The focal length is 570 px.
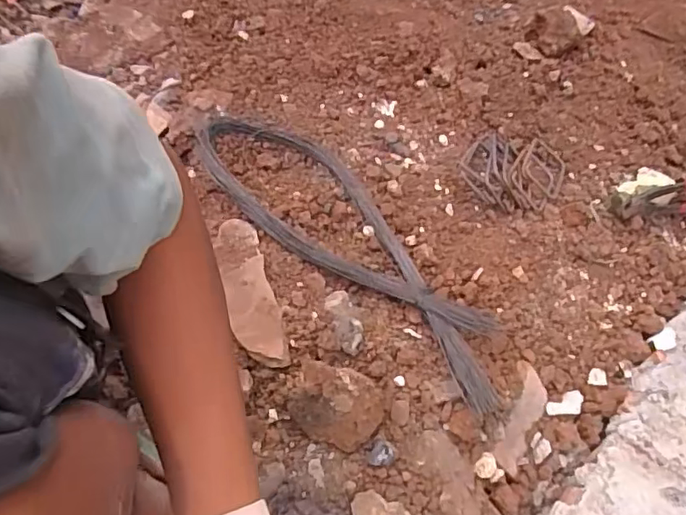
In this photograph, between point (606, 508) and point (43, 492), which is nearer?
point (43, 492)

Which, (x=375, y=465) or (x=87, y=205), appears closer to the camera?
(x=87, y=205)

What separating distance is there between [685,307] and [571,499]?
0.983 feet

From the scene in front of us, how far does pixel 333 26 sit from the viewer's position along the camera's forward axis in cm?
84.8

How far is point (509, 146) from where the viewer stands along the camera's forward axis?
75.7cm

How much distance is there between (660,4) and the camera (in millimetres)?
1015

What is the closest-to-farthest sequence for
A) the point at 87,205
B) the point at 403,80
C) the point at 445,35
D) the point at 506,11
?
the point at 87,205
the point at 403,80
the point at 445,35
the point at 506,11

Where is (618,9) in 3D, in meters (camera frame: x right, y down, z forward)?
(0.492, -0.441, 0.987)

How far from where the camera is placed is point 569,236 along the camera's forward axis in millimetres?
709

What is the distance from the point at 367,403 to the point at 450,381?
0.357ft

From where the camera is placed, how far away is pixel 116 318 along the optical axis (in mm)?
336

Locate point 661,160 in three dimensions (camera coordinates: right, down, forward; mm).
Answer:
(465, -142, 804)

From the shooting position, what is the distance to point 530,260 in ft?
2.223

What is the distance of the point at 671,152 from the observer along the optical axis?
808 mm

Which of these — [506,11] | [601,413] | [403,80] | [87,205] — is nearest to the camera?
[87,205]

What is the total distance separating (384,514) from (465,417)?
0.391 ft

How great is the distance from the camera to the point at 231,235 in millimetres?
624

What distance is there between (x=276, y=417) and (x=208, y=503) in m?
0.228

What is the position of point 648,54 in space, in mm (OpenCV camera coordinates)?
(520, -345, 939)

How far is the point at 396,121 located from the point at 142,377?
0.515 meters

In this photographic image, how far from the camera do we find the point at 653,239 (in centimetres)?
74.5

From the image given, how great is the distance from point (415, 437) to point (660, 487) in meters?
0.271

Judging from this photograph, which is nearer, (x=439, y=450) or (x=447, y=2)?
(x=439, y=450)
